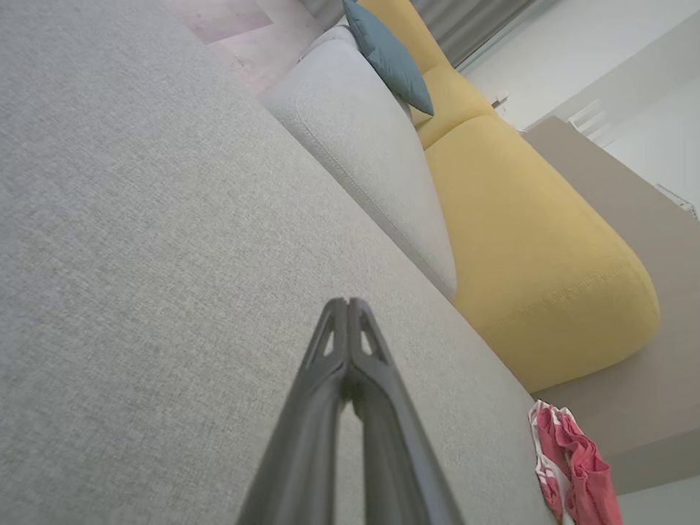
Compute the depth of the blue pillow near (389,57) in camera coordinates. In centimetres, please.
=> approx. 157.2 cm
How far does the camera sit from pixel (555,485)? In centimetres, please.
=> approx. 41.7 cm
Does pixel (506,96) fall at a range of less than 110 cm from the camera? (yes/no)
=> no
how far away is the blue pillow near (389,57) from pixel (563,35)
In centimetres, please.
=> approx. 146.6 cm
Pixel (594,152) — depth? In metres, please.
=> approx. 1.378 m
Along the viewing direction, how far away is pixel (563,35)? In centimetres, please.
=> approx. 226.0 cm
